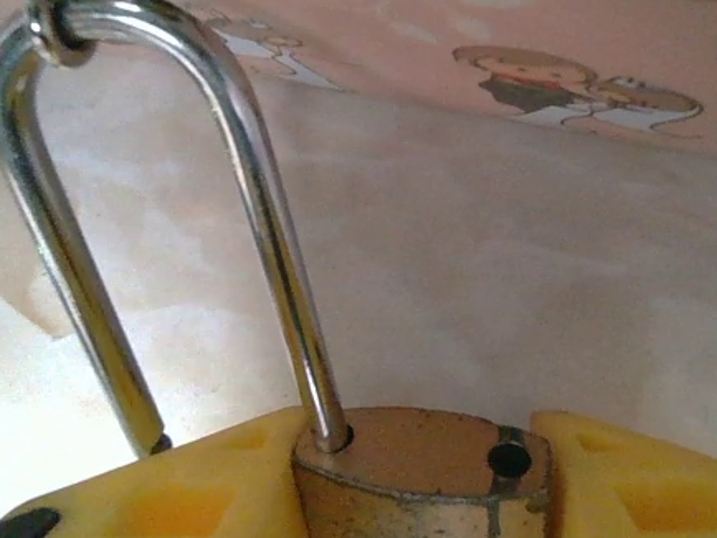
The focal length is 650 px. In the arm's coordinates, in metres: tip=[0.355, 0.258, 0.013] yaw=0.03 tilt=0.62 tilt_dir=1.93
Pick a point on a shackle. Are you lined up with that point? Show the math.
Shackle: pixel (93, 15)
Spot straight below the gripper: (425, 442)
Gap right in the picture ≈ -0.019 m
Gap up in the picture ≈ 0.047 m
Picture right, in the arm's axes = (cos(yaw), sin(yaw)) = (cos(0.03), sin(0.03)) = (1.000, 0.030)
Picture up, in the arm's axes = (-sin(yaw), cos(yaw)) = (-0.030, 1.000)
Move = gap right × picture right + gap up × picture up = -0.019 × (1.000, 0.030) + 0.047 × (-0.030, 1.000) = (-0.020, 0.046) m
Target = tip + move = (0.355, 0.258) + (-0.020, 0.046) = (0.335, 0.304) m
Distance to move = √((-0.020)² + 0.046²) = 0.050 m
Lined up (within 0.02 m)? 0.050 ≥ 0.02, so no
